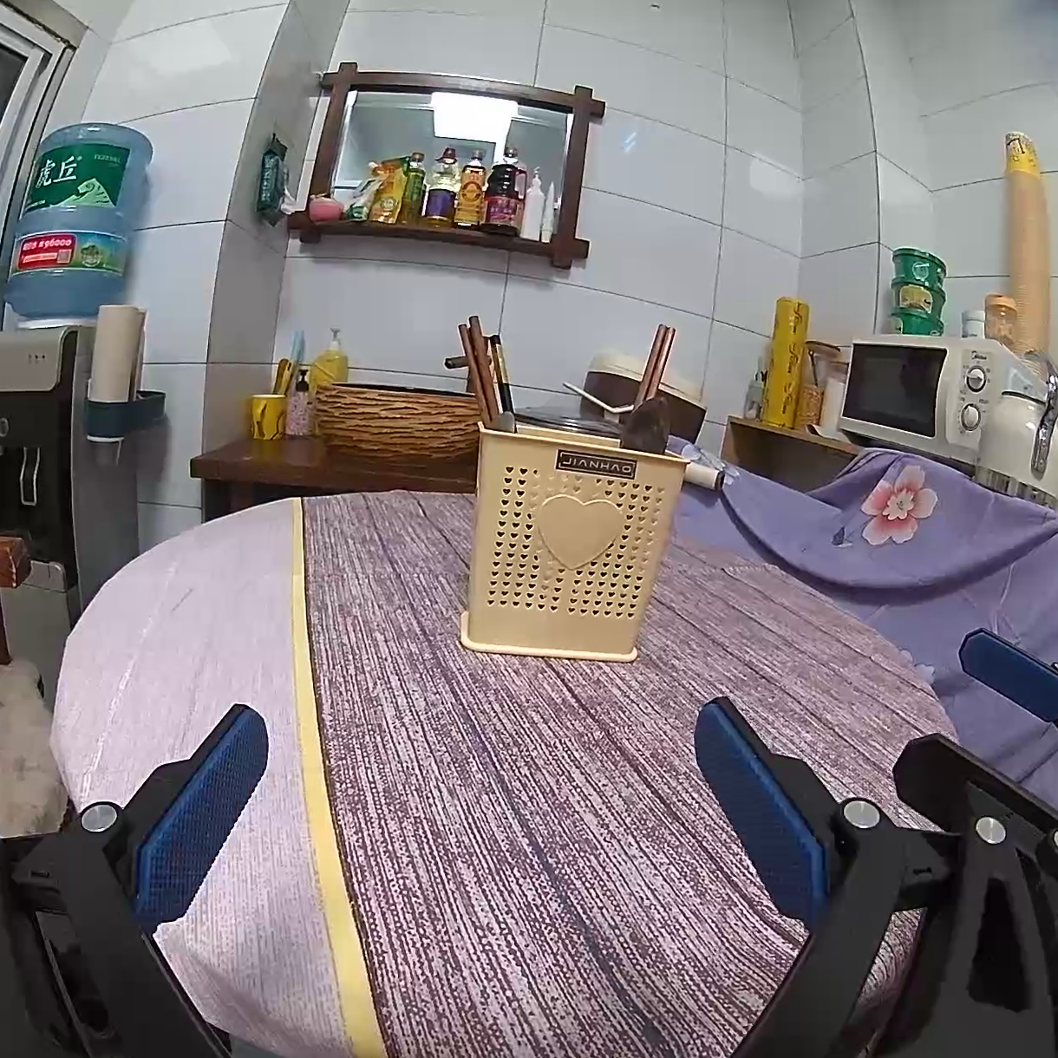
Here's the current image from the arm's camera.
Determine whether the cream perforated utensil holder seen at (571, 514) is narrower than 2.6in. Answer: No.
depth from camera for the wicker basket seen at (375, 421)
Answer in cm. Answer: Its depth is about 94.4cm.
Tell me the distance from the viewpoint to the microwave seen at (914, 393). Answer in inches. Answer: 30.7in, roughly.
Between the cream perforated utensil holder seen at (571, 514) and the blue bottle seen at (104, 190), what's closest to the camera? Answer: The cream perforated utensil holder is nearer the lens.
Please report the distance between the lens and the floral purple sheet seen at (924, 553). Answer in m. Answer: I'd estimate 0.627m.
